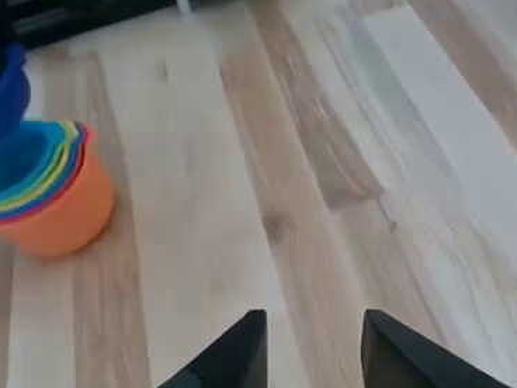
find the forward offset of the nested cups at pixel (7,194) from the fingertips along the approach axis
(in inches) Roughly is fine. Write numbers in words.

six inches

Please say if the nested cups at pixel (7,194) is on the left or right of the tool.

left

